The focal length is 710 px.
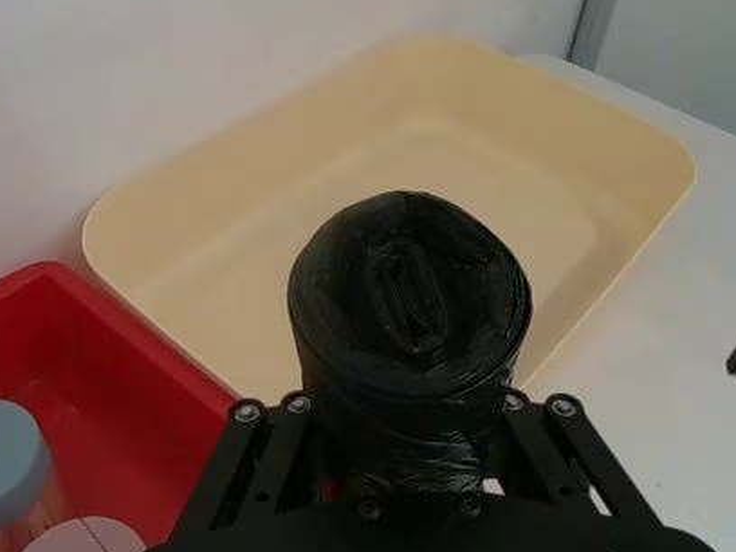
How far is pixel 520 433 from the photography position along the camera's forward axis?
0.154 m

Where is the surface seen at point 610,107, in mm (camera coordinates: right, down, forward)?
(189, -131, 546)

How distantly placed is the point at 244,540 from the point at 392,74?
512mm

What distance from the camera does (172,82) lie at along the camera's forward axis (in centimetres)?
41.3

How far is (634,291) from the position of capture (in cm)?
52.0

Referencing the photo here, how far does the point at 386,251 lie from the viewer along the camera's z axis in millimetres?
141

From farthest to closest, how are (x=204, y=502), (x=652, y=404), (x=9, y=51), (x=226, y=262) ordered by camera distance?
1. (x=226, y=262)
2. (x=652, y=404)
3. (x=9, y=51)
4. (x=204, y=502)

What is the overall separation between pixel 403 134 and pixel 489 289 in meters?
0.502

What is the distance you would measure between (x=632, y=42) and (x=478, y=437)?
815 mm

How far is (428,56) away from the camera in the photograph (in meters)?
0.600

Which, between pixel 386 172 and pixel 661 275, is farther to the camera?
pixel 386 172

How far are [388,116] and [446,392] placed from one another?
0.505 m

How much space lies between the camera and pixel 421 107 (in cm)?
63.0

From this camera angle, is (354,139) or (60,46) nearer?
(60,46)

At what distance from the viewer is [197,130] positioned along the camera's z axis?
450 mm

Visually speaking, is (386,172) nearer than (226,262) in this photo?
No

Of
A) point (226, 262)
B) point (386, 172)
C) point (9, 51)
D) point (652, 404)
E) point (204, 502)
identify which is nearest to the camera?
point (204, 502)

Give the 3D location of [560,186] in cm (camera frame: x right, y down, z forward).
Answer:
(16.2, -7.5, 59.4)

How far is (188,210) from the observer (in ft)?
1.543

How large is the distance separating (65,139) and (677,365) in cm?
40.2

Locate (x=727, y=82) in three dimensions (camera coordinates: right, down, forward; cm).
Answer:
(41.2, -22.2, 79.5)

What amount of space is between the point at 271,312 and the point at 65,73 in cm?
19.5

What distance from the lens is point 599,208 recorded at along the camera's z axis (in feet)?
1.893
